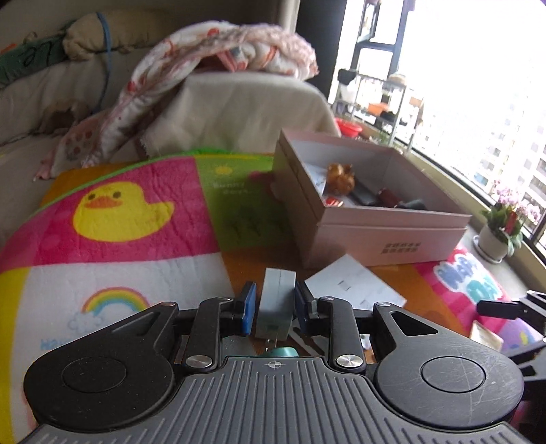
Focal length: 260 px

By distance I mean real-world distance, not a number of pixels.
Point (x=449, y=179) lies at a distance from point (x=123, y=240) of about 2.231 m.
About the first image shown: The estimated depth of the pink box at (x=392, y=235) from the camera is 0.221 m.
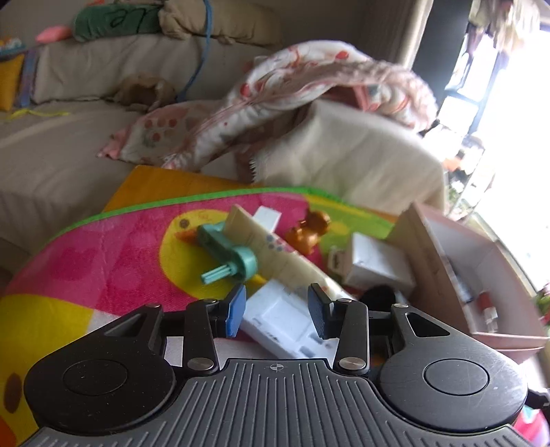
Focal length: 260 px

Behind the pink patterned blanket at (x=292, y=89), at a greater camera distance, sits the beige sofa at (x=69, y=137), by 0.123 m.
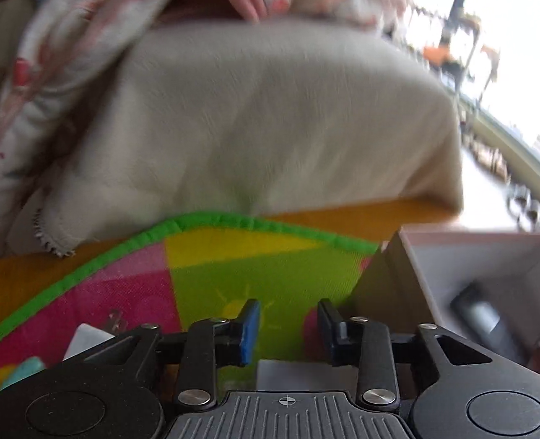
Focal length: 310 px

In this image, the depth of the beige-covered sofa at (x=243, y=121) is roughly 0.186 m.
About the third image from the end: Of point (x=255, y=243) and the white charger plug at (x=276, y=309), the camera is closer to the white charger plug at (x=276, y=309).
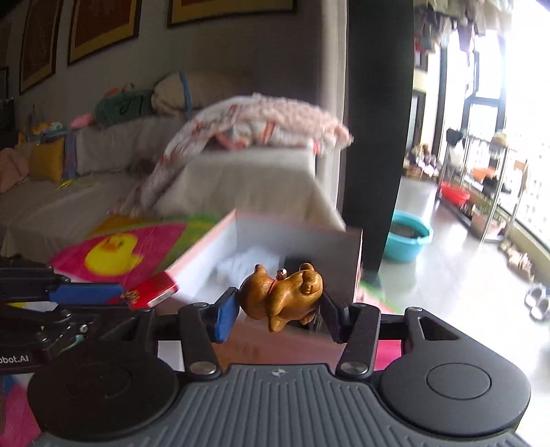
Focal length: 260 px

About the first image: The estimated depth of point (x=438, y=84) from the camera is 1.784 m.
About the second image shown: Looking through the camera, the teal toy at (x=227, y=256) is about 0.206 m away.
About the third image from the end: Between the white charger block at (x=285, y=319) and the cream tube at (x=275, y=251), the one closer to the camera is the white charger block.
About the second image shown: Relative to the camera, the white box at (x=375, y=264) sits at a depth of 0.227 m.
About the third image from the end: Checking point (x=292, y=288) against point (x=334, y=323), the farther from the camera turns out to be point (x=292, y=288).
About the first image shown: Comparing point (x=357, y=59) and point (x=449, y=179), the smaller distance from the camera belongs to point (x=449, y=179).
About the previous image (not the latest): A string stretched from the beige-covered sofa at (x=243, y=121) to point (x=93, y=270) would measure 0.136 m.
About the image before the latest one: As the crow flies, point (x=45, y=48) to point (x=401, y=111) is 0.283 m.
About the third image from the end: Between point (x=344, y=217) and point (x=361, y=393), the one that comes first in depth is point (x=361, y=393).
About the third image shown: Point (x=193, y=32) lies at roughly 0.165 m from the camera.
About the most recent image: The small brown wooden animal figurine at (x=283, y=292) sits 0.117 m from the camera.
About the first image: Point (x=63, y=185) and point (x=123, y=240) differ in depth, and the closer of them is point (x=123, y=240).
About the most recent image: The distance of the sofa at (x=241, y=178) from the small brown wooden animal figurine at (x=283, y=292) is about 0.383 m.
